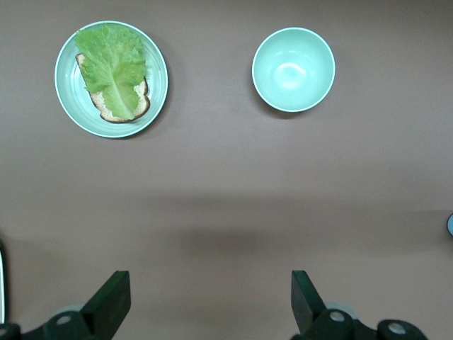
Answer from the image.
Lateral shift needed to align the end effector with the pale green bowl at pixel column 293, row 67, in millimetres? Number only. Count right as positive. +124
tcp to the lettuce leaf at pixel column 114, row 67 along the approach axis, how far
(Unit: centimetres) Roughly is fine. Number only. 32
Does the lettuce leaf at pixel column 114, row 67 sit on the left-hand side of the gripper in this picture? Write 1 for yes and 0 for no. 1
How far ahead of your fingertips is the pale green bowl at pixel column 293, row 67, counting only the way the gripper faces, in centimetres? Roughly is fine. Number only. 34
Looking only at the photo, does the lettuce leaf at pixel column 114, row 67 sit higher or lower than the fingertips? higher
